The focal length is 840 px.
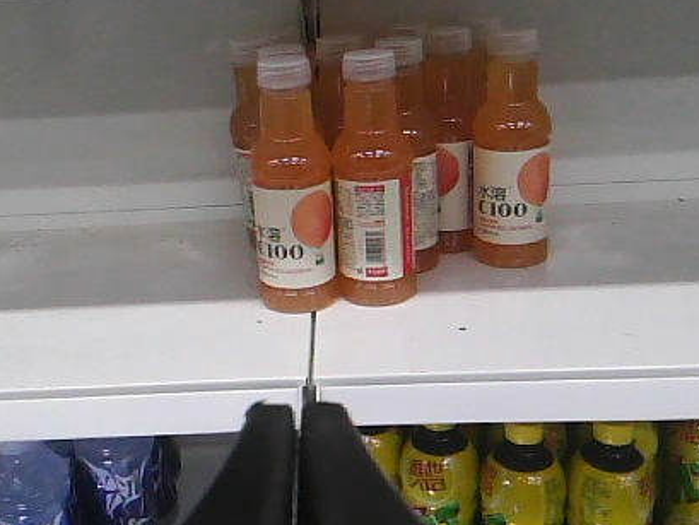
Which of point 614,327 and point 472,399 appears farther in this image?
point 614,327

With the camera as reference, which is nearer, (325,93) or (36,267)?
(325,93)

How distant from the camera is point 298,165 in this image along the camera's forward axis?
0.631 metres

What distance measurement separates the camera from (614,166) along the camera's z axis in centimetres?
87.0

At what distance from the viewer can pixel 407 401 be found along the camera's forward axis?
1.892ft

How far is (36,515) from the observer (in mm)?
698

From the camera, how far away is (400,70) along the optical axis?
0.653 meters

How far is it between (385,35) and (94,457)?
18.03 inches

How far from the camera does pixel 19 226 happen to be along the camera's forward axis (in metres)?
0.880

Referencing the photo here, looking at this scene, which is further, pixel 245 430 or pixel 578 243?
pixel 578 243

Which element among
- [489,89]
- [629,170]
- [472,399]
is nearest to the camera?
[472,399]

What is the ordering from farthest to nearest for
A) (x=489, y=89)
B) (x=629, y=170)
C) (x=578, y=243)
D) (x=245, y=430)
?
(x=629, y=170) > (x=578, y=243) > (x=489, y=89) > (x=245, y=430)

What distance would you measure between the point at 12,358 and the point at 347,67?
0.332 metres

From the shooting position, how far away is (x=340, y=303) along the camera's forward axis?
2.243 feet

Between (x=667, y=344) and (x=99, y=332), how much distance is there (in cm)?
41.9

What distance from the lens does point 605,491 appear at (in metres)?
0.677

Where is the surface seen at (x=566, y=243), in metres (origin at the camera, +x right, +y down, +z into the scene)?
(0.195, -0.017, 0.778)

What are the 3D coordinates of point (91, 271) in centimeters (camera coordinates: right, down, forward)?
(-24.0, 0.8, 77.3)

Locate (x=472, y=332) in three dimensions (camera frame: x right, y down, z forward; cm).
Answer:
(9.0, 5.2, 63.1)

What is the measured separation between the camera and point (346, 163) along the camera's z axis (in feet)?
2.105

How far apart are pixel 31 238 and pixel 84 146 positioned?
0.111m

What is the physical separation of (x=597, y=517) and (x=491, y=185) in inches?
10.95

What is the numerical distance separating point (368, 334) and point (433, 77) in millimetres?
232
